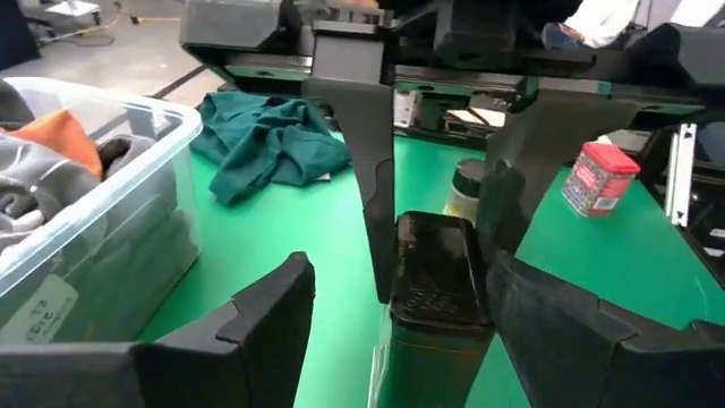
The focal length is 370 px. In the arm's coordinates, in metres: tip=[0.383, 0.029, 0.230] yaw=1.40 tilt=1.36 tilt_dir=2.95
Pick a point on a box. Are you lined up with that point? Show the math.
Box: at (436, 278)
Where the gripper would land if lowered vertically: (397, 285)
Error right in the image ~ 0.012 m
Error up in the image ~ 0.004 m
Image right, in the arm's axes = (cos(yaw), sin(yaw)) = (cos(1.40), sin(1.40)) = (0.170, 0.985)
Image up, in the arm's axes = (-sin(yaw), cos(yaw)) = (-0.985, 0.170)
Move = error right * image right + error up * image up = 0.012 * (0.170, 0.985) + 0.004 * (-0.985, 0.170) = (-0.002, 0.013) m
Goal = tip + move = (0.383, 0.029) + (-0.002, 0.013) = (0.381, 0.042) m
Distance to move = sqrt((-0.002)**2 + 0.013**2) = 0.013 m
Lined up (within 0.02 m)? 0.013 < 0.02, so yes
